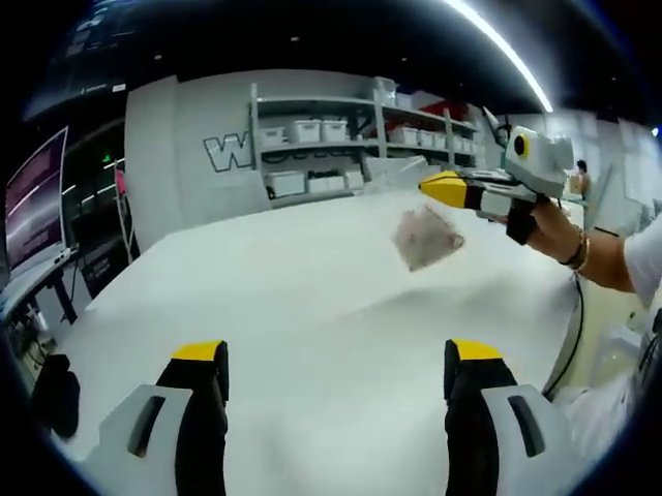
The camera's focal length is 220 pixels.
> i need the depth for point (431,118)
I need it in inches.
~107.8 inches
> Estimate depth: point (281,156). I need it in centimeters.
~236.6 centimeters
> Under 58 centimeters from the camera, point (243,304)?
Yes
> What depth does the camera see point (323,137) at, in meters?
~2.165 meters
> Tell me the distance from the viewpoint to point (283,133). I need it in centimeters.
~215.9 centimeters
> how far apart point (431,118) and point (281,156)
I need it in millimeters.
~2372 millimeters
